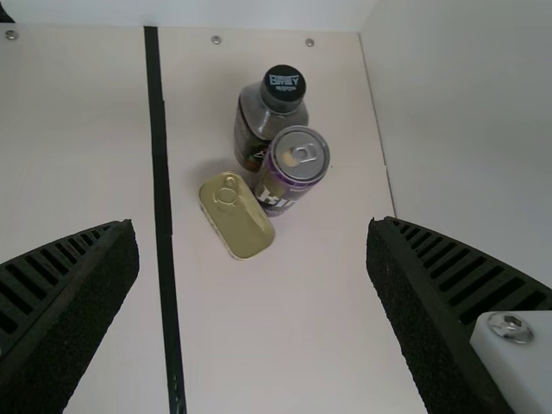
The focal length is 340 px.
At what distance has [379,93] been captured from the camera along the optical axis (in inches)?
19.60

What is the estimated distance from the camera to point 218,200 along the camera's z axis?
0.39m

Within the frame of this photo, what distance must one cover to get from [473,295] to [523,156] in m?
0.28

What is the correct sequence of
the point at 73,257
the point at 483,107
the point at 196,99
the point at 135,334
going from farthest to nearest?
the point at 196,99 > the point at 135,334 > the point at 483,107 > the point at 73,257

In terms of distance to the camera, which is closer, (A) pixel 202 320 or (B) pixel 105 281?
(B) pixel 105 281

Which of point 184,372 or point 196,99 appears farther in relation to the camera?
point 196,99

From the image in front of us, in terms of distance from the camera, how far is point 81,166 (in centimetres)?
40.7

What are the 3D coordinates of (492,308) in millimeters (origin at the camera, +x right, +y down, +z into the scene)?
(46, 22, 71)

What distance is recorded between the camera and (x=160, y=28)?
0.47m

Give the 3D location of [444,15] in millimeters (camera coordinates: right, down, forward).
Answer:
(182, -206, 362)

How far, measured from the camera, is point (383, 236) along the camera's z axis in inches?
3.96

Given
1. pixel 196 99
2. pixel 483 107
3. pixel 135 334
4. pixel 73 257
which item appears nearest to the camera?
pixel 73 257

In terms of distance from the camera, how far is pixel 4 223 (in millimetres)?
377

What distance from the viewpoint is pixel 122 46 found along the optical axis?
452mm

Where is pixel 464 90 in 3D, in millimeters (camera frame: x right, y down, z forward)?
(195, -120, 348)

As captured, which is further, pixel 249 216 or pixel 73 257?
pixel 249 216

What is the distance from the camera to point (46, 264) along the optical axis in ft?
0.28

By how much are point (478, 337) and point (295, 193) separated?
26.8 cm

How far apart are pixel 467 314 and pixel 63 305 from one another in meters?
0.09

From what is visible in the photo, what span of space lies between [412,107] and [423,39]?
0.08m

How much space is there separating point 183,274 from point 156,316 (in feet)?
0.18

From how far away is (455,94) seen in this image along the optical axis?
0.36 m

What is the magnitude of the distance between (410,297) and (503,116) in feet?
1.00
